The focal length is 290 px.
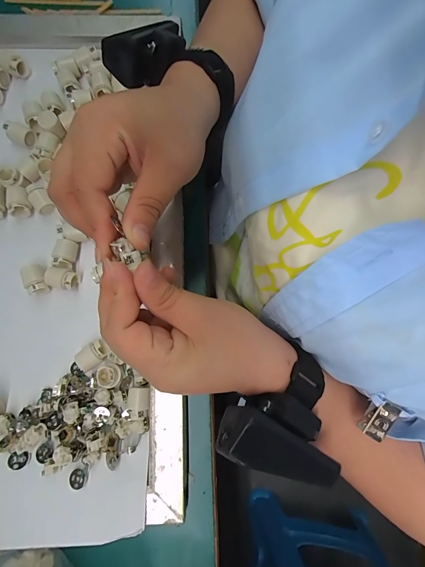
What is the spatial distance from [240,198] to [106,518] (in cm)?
27.6

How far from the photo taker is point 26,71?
32.5 cm

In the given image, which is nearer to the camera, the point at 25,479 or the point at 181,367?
the point at 181,367

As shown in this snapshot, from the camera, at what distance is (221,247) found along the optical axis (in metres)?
0.309

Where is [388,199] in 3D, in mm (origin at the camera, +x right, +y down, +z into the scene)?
(93, -44, 150)

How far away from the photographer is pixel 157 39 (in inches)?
8.00

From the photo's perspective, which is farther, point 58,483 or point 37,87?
point 37,87

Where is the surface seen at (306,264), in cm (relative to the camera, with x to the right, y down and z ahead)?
(5.4, -1.1, 16.4)

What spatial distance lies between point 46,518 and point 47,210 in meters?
0.274

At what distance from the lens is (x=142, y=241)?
166 millimetres

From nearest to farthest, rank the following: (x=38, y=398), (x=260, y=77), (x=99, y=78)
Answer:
(x=260, y=77)
(x=38, y=398)
(x=99, y=78)

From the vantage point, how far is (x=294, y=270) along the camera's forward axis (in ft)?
0.559

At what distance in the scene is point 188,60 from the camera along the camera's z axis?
20.6 cm

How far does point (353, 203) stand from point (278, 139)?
61 mm

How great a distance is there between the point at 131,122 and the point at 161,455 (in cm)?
25.2

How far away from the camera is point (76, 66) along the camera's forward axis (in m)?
0.320

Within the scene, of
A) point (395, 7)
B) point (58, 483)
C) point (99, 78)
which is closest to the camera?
point (395, 7)

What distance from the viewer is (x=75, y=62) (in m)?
0.317

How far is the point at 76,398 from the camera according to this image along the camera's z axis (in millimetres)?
258

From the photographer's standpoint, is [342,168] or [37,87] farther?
[37,87]

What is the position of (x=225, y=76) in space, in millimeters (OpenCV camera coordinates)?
(10, -155, 213)

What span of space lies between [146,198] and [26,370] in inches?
9.34

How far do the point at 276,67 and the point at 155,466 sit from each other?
1.015 ft
